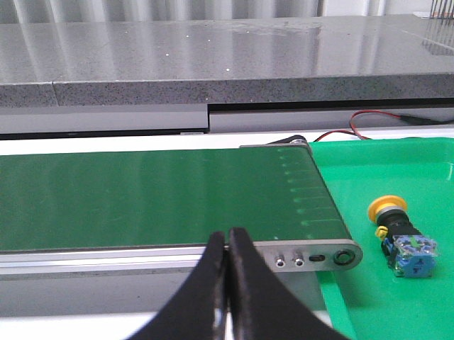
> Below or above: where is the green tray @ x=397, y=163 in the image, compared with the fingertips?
Above
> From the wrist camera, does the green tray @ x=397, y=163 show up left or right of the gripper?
Right
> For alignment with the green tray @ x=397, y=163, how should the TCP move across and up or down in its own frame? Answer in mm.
Right: 223 millimeters; down: 94 millimeters
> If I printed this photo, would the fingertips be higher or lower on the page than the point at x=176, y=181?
Lower
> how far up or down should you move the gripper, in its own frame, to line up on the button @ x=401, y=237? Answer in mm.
Down: 98 millimeters
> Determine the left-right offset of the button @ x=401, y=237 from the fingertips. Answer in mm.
Right: 148 millimeters
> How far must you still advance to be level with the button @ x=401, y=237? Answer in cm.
Approx. 16.6 centimeters
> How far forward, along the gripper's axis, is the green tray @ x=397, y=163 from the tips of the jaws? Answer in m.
Approx. 0.338 meters
